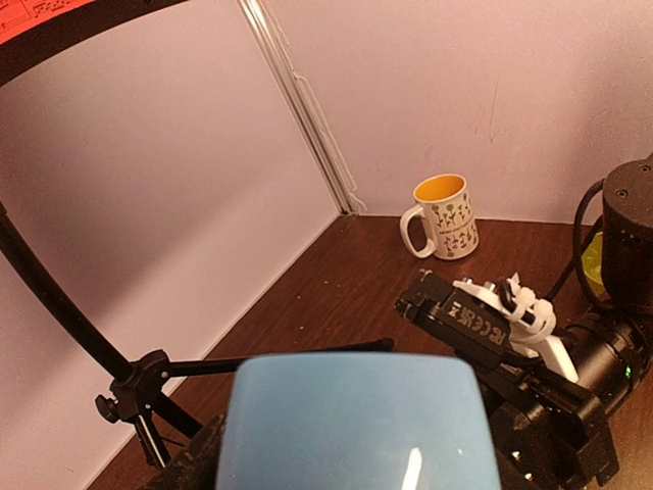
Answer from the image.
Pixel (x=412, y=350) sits 44.4 cm from the camera.
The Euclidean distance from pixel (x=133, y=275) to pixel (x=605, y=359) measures 63.9 cm.
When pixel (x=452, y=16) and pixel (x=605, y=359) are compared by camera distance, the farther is pixel (x=452, y=16).
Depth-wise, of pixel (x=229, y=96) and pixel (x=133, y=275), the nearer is pixel (x=133, y=275).
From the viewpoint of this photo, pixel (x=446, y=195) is 54.6 cm away.
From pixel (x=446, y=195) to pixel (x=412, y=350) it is 26.2 cm.
